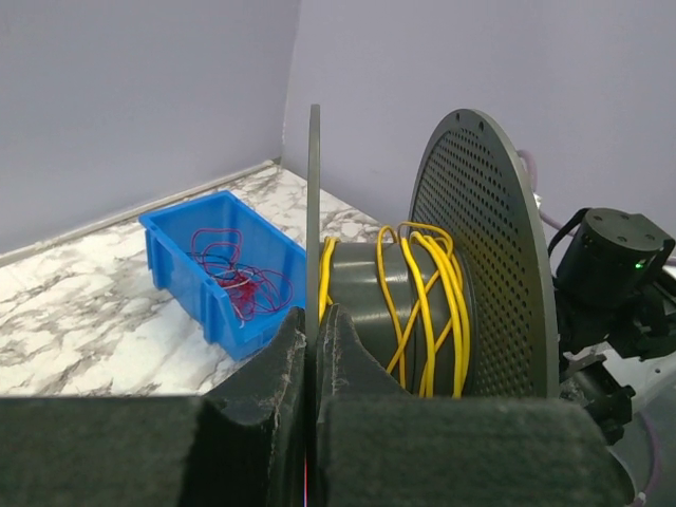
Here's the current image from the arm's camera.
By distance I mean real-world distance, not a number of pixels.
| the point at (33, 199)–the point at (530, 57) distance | 79.9 centimeters |
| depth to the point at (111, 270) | 71.1 centimeters |
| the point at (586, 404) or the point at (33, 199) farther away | The point at (33, 199) |
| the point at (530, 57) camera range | 70.9 centimeters |
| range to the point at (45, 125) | 66.3 centimeters |
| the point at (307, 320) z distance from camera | 12.2 centimeters |
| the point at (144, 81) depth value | 75.0 centimeters |
